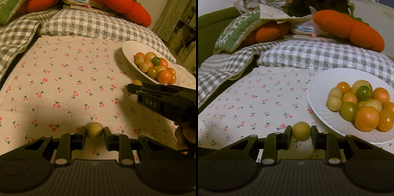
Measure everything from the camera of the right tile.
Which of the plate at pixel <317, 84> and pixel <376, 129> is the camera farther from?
plate at pixel <317, 84>
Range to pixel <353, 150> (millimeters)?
61
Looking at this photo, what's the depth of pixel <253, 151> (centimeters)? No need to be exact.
7
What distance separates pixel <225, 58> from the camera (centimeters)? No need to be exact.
42
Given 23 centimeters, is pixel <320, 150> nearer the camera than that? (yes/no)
yes
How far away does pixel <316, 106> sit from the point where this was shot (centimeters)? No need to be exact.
17
